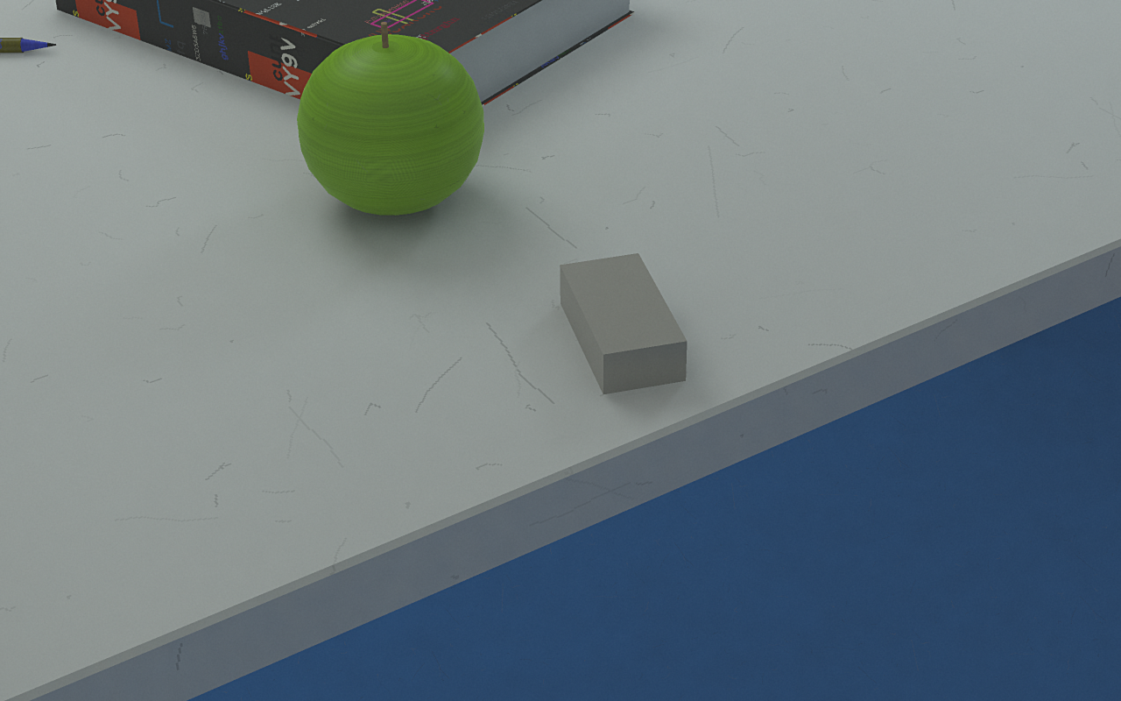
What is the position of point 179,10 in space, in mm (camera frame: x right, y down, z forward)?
(-177, -158, 886)

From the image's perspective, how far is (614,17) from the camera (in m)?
0.923

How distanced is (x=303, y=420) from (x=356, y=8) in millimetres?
262

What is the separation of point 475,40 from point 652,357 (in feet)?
0.743

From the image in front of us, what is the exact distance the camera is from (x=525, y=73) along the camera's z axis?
877 mm

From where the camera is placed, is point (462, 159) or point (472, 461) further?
point (462, 159)

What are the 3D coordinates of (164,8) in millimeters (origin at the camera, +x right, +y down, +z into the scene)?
(-186, -160, 892)

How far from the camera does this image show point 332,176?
749 millimetres

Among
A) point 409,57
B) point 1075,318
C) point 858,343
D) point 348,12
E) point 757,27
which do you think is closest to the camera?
point 858,343

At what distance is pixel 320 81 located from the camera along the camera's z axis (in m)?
0.747

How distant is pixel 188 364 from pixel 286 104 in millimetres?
202

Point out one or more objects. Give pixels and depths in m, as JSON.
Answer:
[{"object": "block", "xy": [623, 323], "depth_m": 0.681}]

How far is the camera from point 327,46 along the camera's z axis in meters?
0.834

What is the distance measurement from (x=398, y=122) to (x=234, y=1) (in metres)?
0.173

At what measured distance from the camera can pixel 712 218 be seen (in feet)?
2.538

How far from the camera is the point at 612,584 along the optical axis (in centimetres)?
198.2

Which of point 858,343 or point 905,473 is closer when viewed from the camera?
point 858,343

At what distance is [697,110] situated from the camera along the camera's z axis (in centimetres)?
84.9
